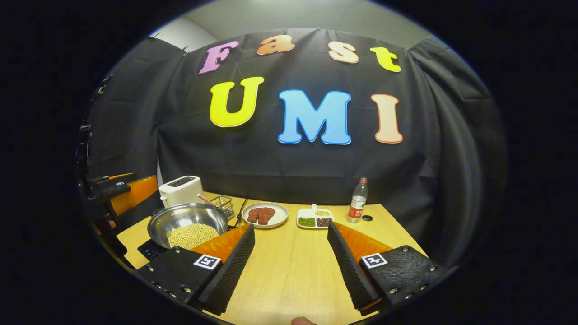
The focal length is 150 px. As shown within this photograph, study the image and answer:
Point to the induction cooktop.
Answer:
(151, 247)

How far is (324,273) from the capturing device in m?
0.289

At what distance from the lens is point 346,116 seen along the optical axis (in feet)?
2.022

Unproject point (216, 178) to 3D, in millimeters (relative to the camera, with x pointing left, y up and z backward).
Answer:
(427, -84, -770)

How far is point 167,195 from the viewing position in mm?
421

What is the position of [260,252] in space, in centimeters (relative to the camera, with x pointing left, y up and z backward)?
(9.4, -31.5, -38.7)

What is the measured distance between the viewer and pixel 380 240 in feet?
1.296

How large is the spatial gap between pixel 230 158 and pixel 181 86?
0.727 meters

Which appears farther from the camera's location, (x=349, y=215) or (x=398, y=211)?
(x=398, y=211)

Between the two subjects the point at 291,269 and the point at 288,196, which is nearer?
the point at 291,269

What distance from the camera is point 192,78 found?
0.644 metres

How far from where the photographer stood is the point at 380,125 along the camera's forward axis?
595 millimetres

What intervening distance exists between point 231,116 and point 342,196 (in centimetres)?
74.4

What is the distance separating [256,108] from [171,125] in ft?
2.073

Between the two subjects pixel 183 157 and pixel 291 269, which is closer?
pixel 291 269

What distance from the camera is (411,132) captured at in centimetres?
56.1

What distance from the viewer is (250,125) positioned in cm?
68.4

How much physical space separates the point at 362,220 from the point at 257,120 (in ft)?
2.390
